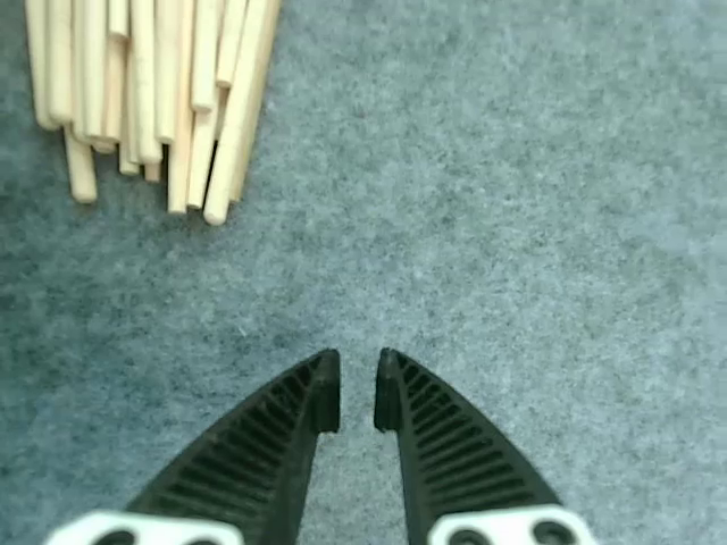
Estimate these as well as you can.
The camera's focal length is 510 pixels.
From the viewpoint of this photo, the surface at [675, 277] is 6.1 inches away.
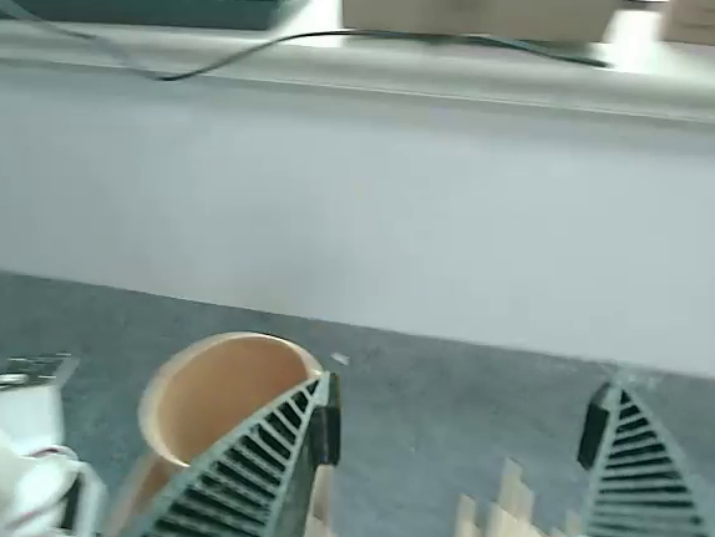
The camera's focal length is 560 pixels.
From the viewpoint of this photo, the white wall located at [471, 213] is 17.9 inches away.
